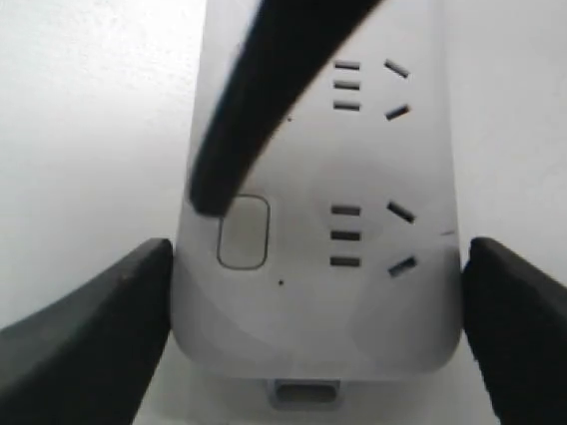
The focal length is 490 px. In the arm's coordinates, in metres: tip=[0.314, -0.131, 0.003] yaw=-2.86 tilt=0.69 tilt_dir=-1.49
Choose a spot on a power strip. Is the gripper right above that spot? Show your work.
Power strip: pixel (319, 305)
Spot straight below the gripper: (324, 294)
Offset right in the picture: about -0.002 m
Offset up in the picture: about -0.004 m
Picture right, in the arm's axes = (cos(yaw), sin(yaw)) = (cos(-2.86), sin(-2.86)) = (-0.961, -0.278)
Picture up, in the arm's axes = (-sin(yaw), cos(yaw)) = (0.278, -0.961)
Move = offset right * picture right + offset up * picture up = -0.002 * (-0.961, -0.278) + (-0.004) * (0.278, -0.961) = (0.001, 0.004) m
Target = tip + move = (0.314, -0.131) + (0.001, 0.004) = (0.315, -0.127) m
Distance to move = sqrt(0.001^2 + 0.004^2) = 0.004 m
Lined up (within 0.02 m)? 0.004 < 0.02, so yes
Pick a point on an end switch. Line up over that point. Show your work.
End switch: pixel (242, 233)
Spot straight below the gripper: (324, 294)
Offset right in the picture: about -0.020 m
Offset up in the picture: about 0.012 m
Picture right, in the arm's axes = (cos(yaw), sin(yaw)) = (cos(-2.86), sin(-2.86)) = (-0.961, -0.278)
Picture up, in the arm's axes = (-sin(yaw), cos(yaw)) = (0.278, -0.961)
Move = offset right * picture right + offset up * picture up = -0.020 * (-0.961, -0.278) + 0.012 * (0.278, -0.961) = (0.023, -0.006) m
Target = tip + move = (0.314, -0.131) + (0.023, -0.006) = (0.337, -0.137) m
Distance to move = sqrt(0.023^2 + (-0.006)^2) = 0.024 m
Lined up before the move (within 0.02 m)? 0.024 >= 0.02, so no
